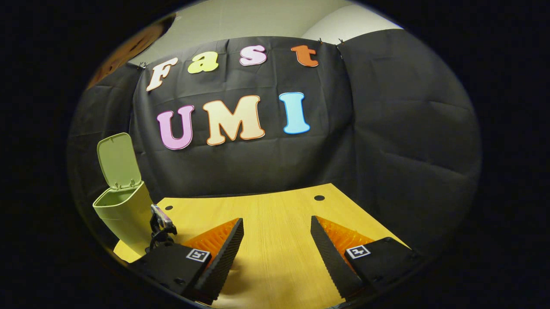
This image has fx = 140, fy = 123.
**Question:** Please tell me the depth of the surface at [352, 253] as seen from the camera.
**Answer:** Looks like 60 mm.

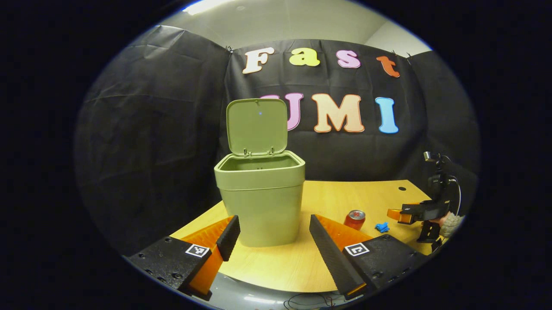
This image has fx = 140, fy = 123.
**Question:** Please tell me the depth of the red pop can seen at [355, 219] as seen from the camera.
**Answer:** Looks like 290 mm.

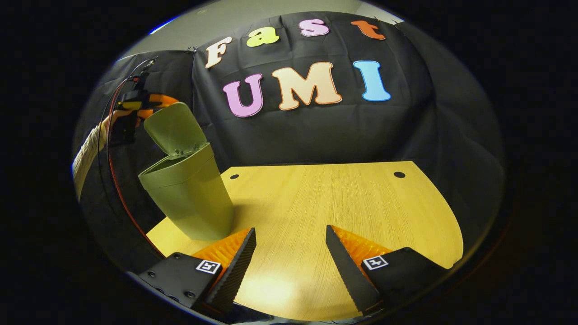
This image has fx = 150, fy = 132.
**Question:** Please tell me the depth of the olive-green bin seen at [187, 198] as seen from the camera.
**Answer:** Looks like 281 mm.

